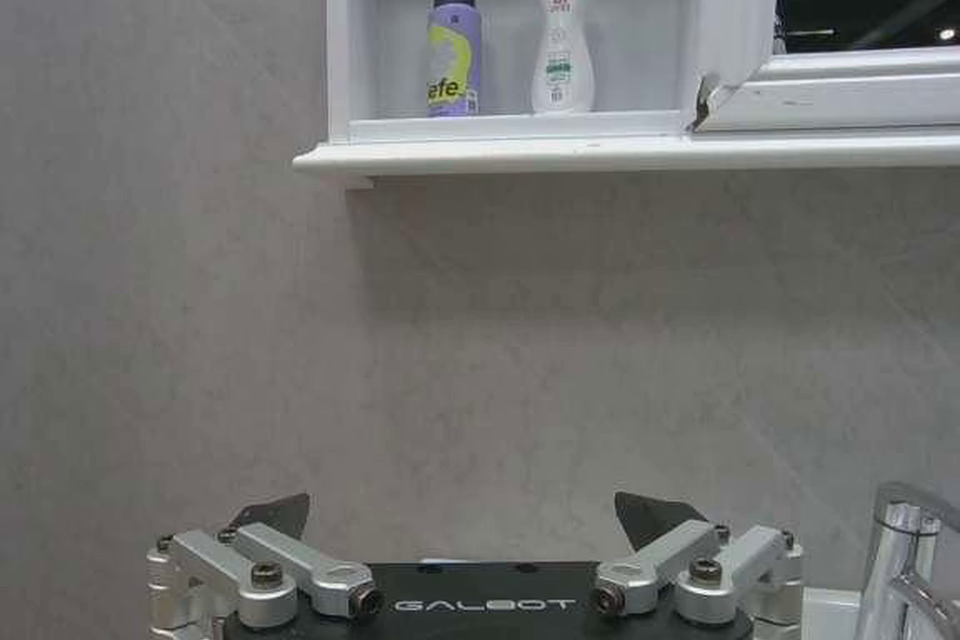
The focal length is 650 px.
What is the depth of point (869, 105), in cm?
43.2
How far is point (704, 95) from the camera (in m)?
0.454
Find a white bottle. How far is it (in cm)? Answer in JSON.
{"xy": [565, 87], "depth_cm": 49.9}
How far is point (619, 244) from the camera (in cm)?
58.2
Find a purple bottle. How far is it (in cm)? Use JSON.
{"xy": [454, 84], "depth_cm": 52.1}
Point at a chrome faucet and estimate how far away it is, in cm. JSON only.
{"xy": [910, 514], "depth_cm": 47.8}
